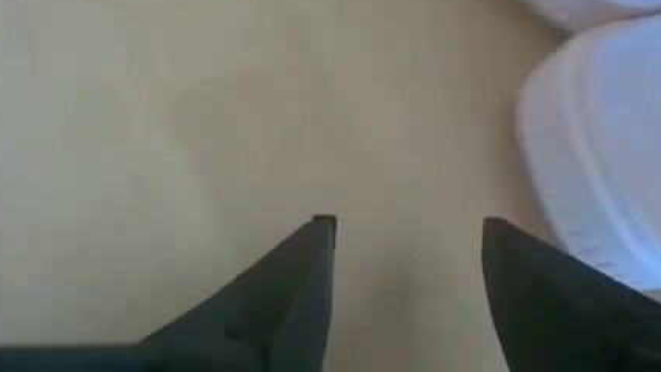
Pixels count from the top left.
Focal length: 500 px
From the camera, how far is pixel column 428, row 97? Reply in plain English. Pixel column 428, row 97 is at a depth of 14.9 cm.
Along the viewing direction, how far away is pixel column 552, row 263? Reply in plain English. Along the camera's viewing axis, pixel column 552, row 263 is 7.8 cm out.
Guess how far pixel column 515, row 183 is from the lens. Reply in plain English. The depth of pixel column 515, row 183 is 14.7 cm.
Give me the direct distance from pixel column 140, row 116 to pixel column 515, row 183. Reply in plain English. The actual distance between pixel column 140, row 116 and pixel column 515, row 183 is close to 10.6 cm.
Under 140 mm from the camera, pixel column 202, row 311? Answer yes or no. yes
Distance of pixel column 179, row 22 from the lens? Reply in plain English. Pixel column 179, row 22 is at a depth of 13.8 cm.
